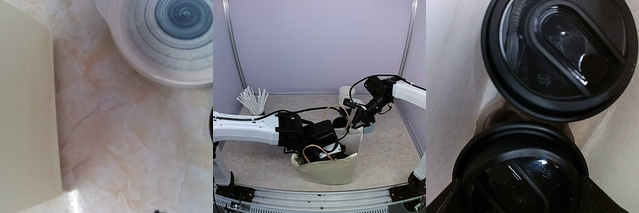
Query: Report the horizontal and vertical correction that brings the gripper in line with the takeout coffee near column 522, row 175. Give it in cm.
Result: 0.1 to the right, 1.9 up
Query: At what distance from the camera does the takeout coffee near column 522, row 175 appear in cm? Digits only.
Result: 8.1
